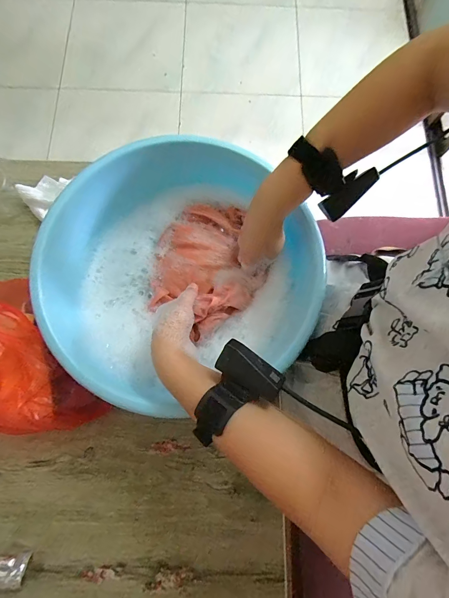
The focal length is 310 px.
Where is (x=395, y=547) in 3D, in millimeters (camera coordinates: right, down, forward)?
(106, 154, 193)

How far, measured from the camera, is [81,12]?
1.455 meters

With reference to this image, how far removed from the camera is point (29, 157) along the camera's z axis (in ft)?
5.378

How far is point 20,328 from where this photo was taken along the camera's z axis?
427mm

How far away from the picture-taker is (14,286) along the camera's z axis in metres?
0.441

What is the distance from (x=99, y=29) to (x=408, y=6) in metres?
1.816

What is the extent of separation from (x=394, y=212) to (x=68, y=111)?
1.730m

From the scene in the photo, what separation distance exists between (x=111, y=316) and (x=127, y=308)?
1.08 inches

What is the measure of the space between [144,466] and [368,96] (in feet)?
1.822

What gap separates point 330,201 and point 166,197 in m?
0.270

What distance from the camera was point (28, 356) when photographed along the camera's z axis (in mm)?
421

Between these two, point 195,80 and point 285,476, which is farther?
point 195,80

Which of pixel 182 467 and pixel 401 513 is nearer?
pixel 401 513

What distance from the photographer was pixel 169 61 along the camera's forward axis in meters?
1.616

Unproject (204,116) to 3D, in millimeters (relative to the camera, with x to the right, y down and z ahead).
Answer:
(-103, -950, 1620)

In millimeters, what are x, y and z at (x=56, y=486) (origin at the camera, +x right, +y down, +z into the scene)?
(-257, 287, 476)

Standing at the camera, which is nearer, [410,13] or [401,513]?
[401,513]

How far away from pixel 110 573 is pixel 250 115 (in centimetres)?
181.5

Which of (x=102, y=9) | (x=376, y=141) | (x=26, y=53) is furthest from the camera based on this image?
(x=26, y=53)

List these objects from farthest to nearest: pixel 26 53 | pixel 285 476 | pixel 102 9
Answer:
pixel 26 53, pixel 102 9, pixel 285 476

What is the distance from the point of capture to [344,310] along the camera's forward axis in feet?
1.302

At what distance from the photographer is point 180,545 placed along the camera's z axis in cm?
45.7

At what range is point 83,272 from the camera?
49.1cm
